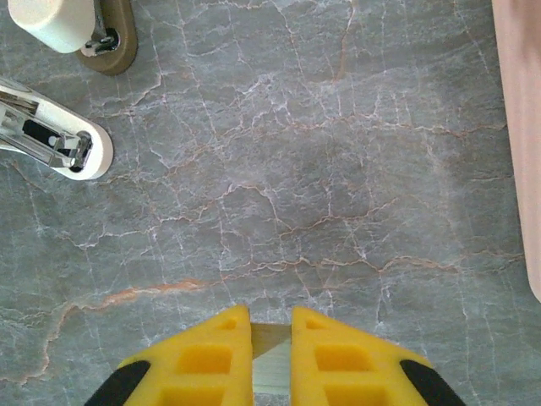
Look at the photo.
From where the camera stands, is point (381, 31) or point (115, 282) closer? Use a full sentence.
Between point (381, 31) and point (115, 282), the one more in the foreground is point (381, 31).

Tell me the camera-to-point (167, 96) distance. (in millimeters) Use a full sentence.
Relative to the camera, point (167, 96) sits at a depth of 148 mm.

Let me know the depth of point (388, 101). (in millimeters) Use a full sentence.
In this image, the depth of point (388, 101) is roughly 132 mm.

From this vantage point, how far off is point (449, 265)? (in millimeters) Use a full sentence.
Looking through the camera, point (449, 265) is about 134 mm away.

